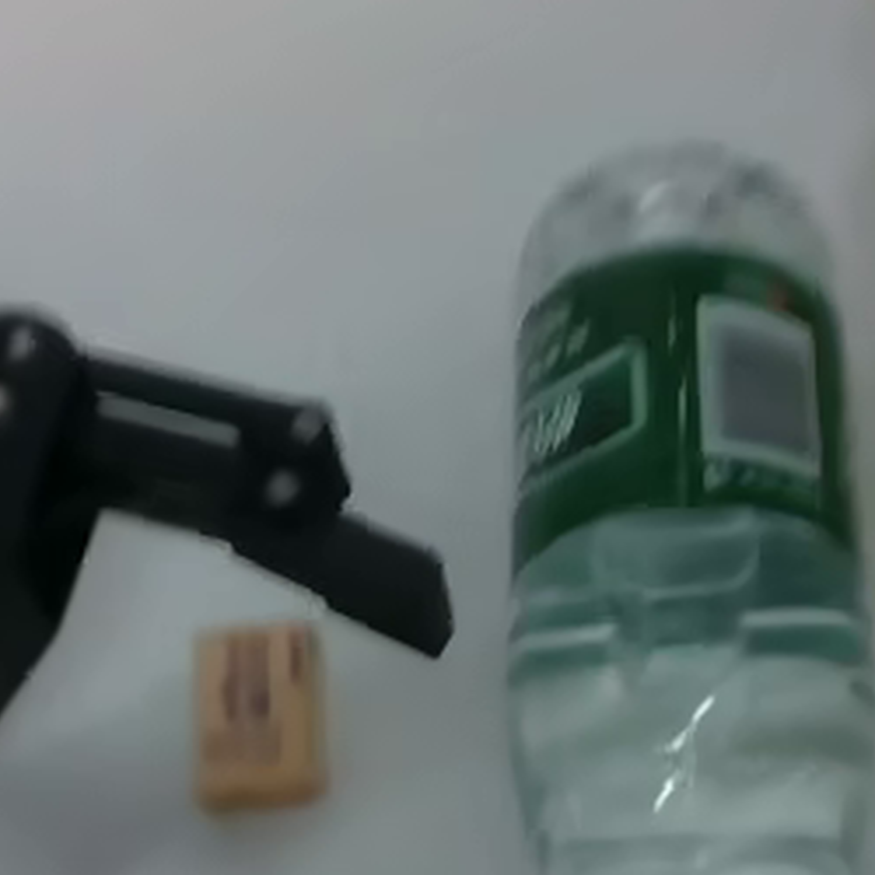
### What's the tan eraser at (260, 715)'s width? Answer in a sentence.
The true width of the tan eraser at (260, 715) is 2.4cm.

